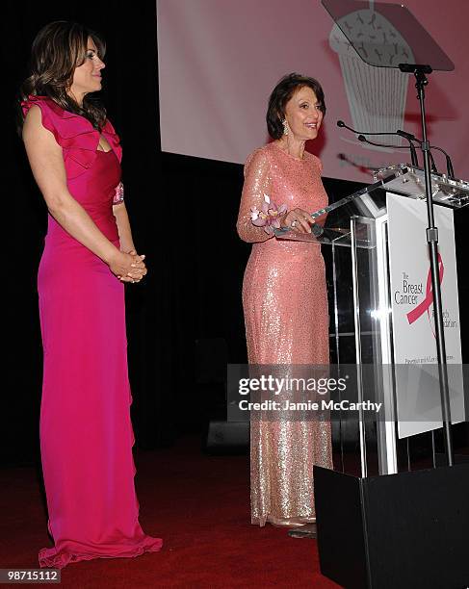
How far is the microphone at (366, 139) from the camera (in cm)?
205.3
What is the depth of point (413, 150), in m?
2.09
